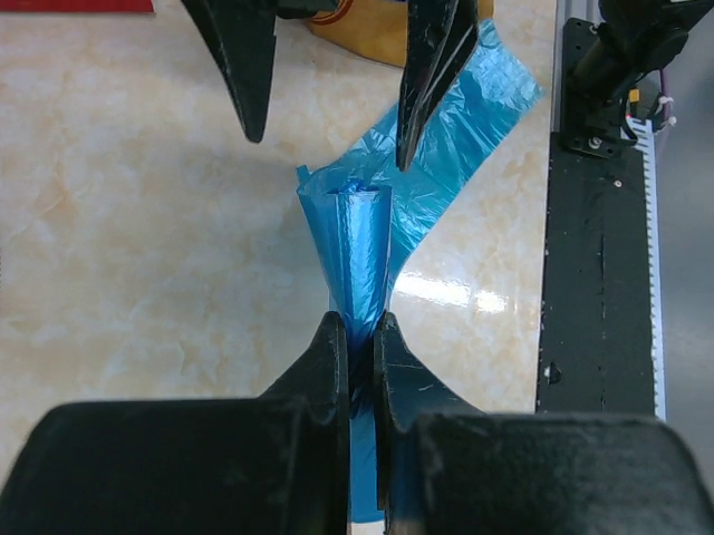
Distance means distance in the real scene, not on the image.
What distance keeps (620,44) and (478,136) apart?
0.158m

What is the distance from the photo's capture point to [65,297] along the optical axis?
35.2 cm

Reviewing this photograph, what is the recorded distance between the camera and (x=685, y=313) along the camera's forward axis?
17.40 inches

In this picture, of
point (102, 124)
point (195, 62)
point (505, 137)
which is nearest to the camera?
point (102, 124)

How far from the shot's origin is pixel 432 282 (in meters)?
0.412

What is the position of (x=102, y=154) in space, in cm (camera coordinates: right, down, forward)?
(-23.9, -10.4, 39.5)

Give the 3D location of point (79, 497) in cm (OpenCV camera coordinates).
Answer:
(-2.0, 1.6, 3.0)

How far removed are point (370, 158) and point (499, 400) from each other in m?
0.260

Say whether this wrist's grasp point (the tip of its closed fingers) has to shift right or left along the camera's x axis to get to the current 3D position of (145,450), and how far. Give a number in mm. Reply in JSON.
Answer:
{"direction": "left", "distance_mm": 17}

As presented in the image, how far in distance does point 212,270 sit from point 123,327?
84 mm

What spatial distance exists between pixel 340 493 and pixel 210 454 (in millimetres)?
38

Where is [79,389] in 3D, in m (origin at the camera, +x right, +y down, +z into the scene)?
(-0.219, 0.094, 0.333)

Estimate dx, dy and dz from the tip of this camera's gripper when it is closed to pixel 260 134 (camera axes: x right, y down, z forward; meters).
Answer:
(-0.065, -0.103, 0.122)

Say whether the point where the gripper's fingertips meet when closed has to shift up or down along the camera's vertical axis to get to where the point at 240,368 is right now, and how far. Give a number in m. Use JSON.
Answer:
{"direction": "down", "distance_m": 0.063}

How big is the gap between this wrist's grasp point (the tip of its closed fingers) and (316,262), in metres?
0.254

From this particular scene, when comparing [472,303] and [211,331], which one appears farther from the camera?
[472,303]

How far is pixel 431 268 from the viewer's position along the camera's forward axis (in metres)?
0.416

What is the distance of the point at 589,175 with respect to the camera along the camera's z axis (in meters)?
0.479

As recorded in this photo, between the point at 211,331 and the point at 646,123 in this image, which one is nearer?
the point at 211,331

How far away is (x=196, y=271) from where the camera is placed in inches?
14.85

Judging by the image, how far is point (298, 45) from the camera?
471mm

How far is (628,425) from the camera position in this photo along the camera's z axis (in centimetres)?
3.3

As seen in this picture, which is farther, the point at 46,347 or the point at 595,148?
the point at 595,148

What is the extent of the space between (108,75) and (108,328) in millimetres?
252

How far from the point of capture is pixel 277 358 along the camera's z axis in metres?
0.366

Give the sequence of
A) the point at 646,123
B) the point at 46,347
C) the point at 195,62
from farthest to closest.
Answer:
the point at 646,123 > the point at 195,62 > the point at 46,347

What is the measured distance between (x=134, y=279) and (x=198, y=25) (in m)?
0.227
